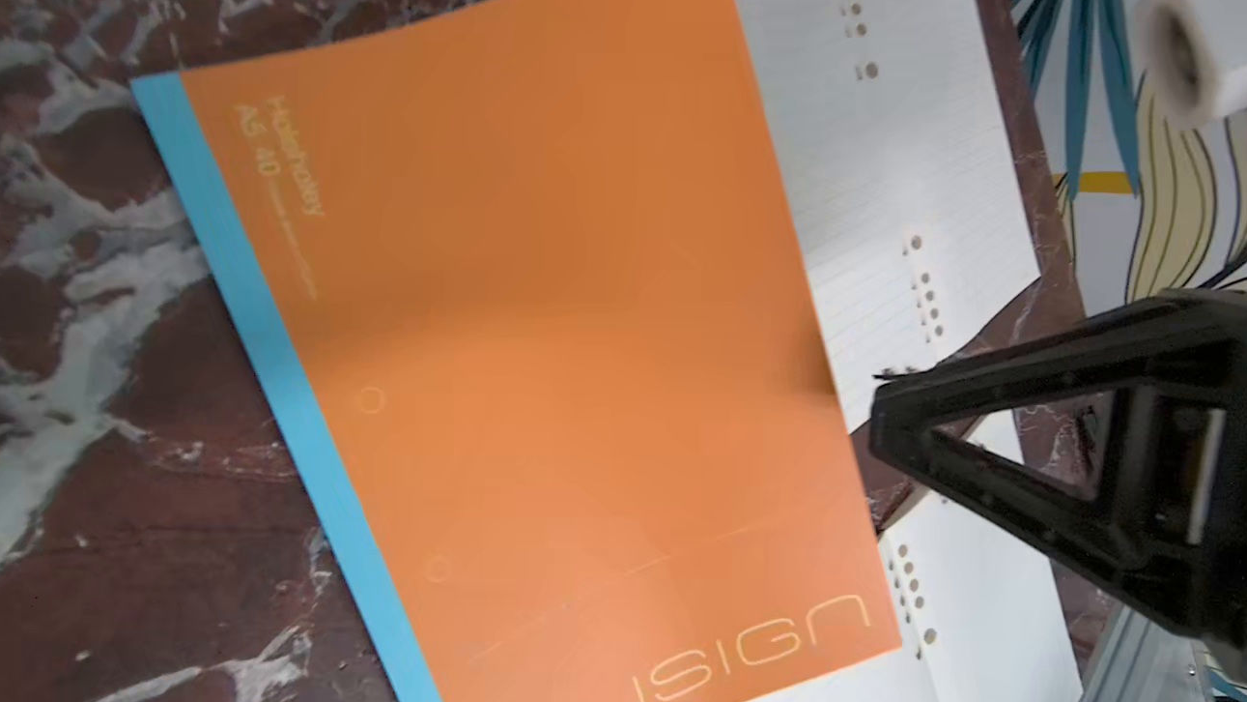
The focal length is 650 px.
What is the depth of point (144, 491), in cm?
14.8
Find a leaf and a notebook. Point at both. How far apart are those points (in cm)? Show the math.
Leaf: pixel (1176, 161), depth ≈ 48.1 cm
Notebook: pixel (487, 206), depth ≈ 18.0 cm
Difference across the image ≈ 44.1 cm
Depth difference = 48.1 − 18.0 = 30.1 cm
Total distance = √(difference across the image² + depth difference²) = √(44.1² + 30.1²) = 53.4 cm
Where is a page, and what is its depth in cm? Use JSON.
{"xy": [976, 589], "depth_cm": 37.2}
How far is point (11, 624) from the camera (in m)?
0.134
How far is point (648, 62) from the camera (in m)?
0.178
